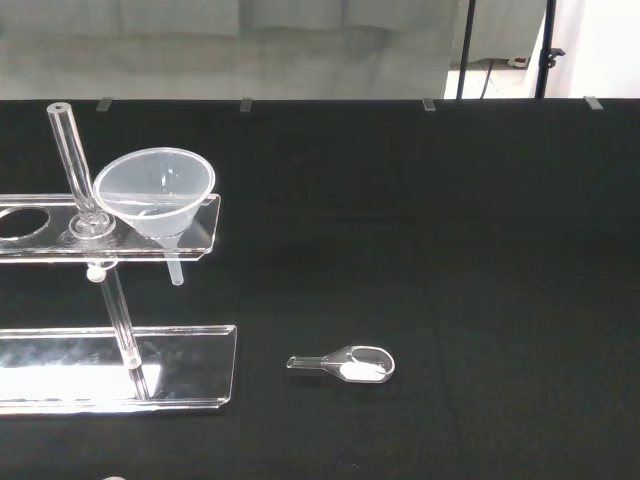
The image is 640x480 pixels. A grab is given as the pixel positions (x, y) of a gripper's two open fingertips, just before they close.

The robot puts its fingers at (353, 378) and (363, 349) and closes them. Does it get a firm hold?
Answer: Yes

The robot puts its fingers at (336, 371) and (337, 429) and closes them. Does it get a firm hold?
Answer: No

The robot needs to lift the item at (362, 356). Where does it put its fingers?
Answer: [[355, 344], [364, 386]]

